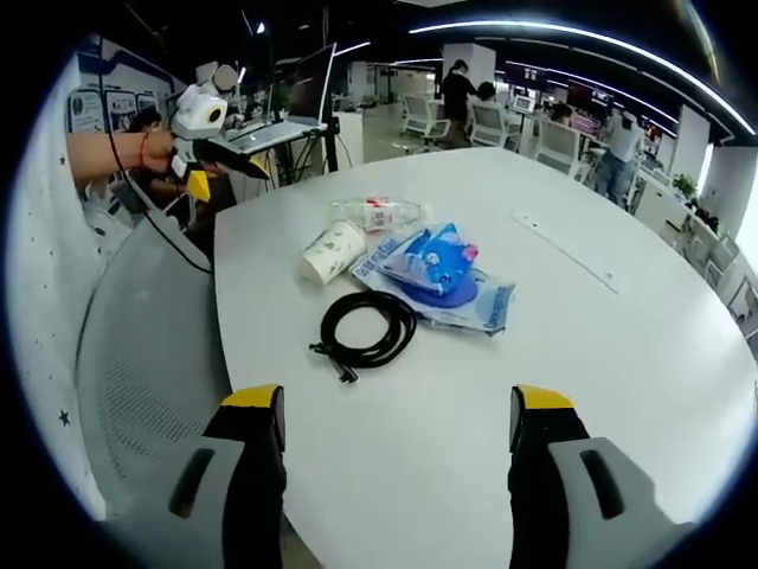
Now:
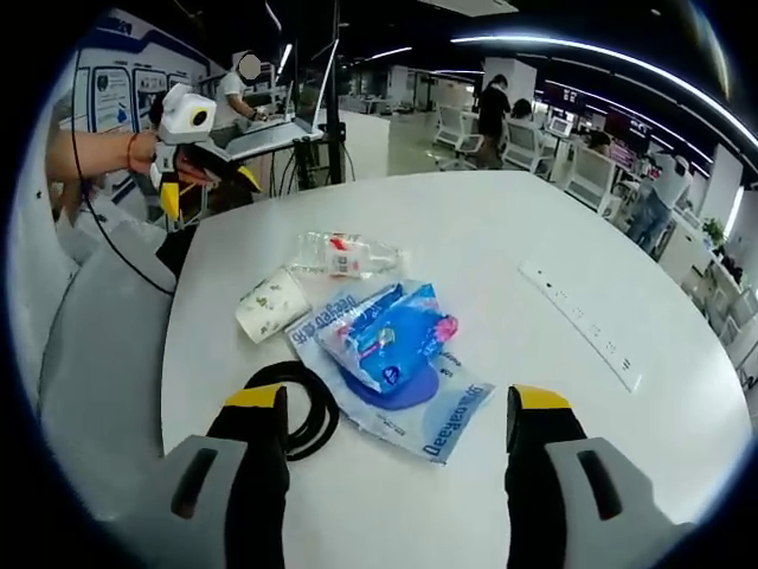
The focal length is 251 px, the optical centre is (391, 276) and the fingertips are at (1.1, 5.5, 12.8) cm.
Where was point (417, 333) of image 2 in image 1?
[454, 255]
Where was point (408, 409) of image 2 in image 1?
[461, 306]
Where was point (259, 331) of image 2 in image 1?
[329, 270]
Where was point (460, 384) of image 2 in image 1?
[491, 286]
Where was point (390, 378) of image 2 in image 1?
[446, 282]
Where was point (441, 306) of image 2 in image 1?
[462, 239]
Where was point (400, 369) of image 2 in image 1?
[450, 277]
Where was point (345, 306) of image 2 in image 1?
[390, 247]
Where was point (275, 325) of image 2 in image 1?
[341, 264]
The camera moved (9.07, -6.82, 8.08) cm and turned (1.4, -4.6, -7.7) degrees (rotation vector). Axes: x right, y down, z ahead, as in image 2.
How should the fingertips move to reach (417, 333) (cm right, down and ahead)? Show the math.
In image 1: (454, 255)
Lens distortion: small
Corrected for the turn = (454, 255) rotated by (-1.4, 4.6, 7.7) degrees = (478, 271)
Disparity in y = 271 - 333 = -62 px
Pixels from centre = 271 - 276 = -5 px
Depth = (focal length × move down - pixels from centre × move ahead) / disparity = (251 × (-6.82) - (-5) × 8.08) / (-62) = (-1711.82 - (-40.4)) / (-62) = -1671.42 / (-62) = 27.0 cm
Right of the camera = (x - centre x) × depth / focal length = (417 - 391) × 27.0 / 251 = 2.8 cm
Down from the camera = (y - centre y) × depth / focal length = (333 - 276) × 27.0 / 251 = 6.1 cm
Offset = (right, down, depth) - fingertips = (2.8, 6.1, 27.0) - (1.1, 5.5, 12.8) = (1.7, 0.6, 14.2) cm
Between the fingers? no
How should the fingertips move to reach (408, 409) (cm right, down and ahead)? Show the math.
In image 1: (461, 306)
Lens distortion: too large to triangulate
Depth ≈ 21.2 cm
Right of the camera ≈ 1.6 cm
Down from the camera ≈ 12.5 cm
Offset = (right, down, depth) - fingertips = (1.6, 12.5, 21.2) - (1.1, 5.5, 12.8) = (0.5, 7.0, 8.4) cm
Between the fingers? no
